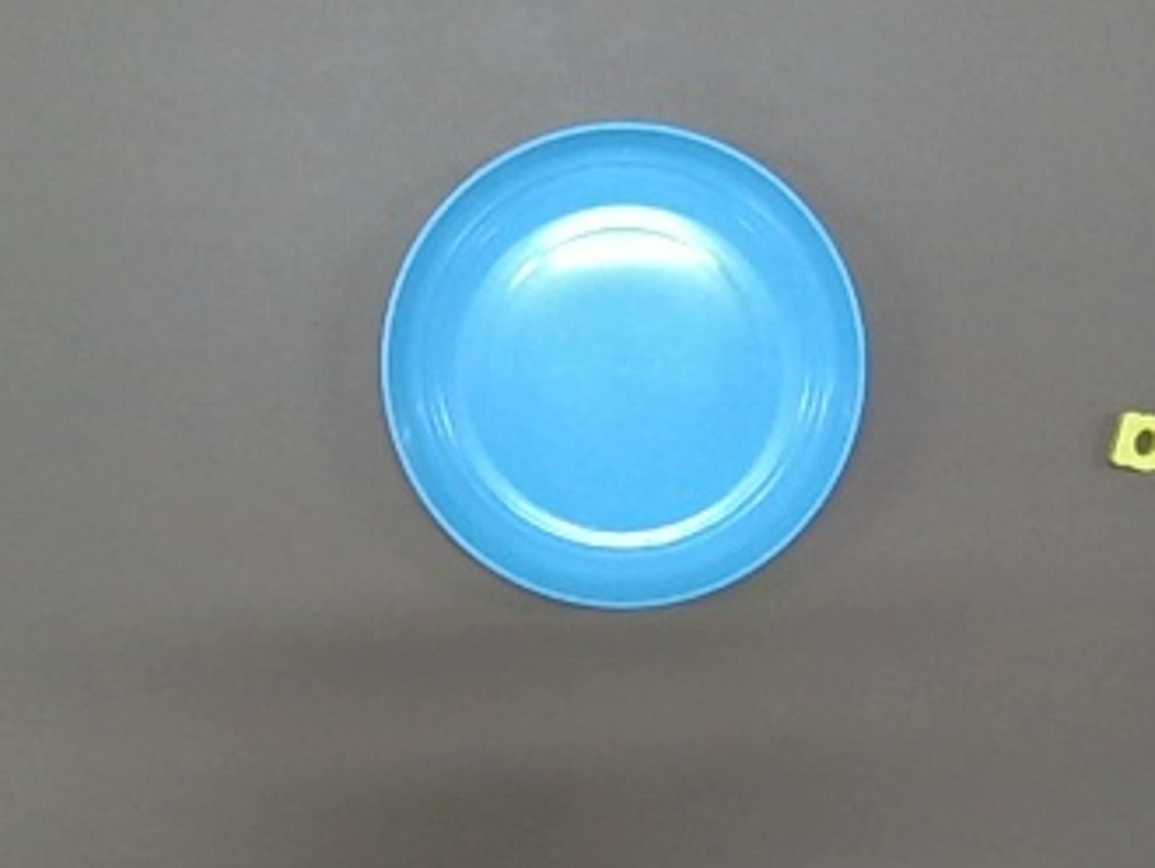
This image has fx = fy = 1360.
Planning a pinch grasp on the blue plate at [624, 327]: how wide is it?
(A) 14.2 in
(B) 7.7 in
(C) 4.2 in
B
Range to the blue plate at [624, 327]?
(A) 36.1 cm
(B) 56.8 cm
B
